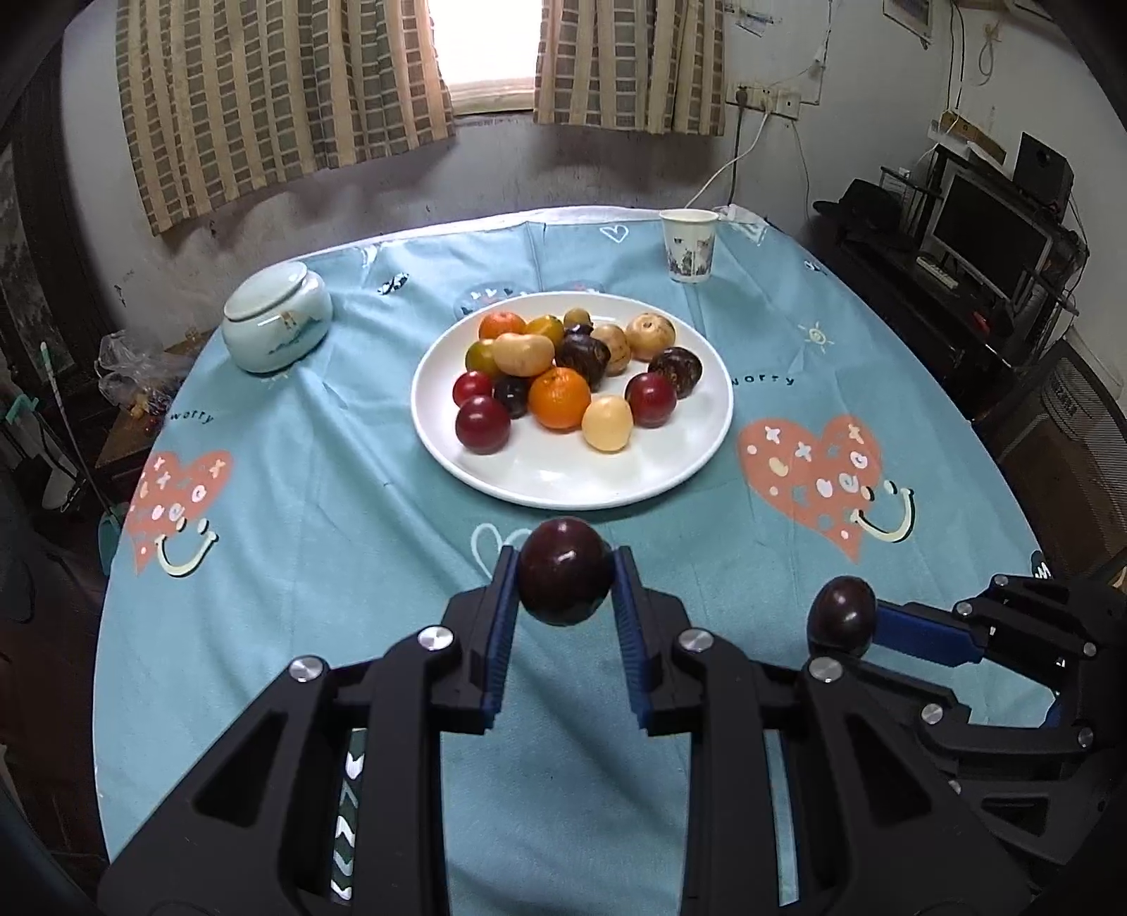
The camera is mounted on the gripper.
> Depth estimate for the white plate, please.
I'd estimate 30.5 cm.
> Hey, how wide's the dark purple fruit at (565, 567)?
Approximately 2.5 cm.
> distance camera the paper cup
Maybe 43.5 cm.
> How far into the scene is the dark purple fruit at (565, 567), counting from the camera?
It's 10.2 cm away.
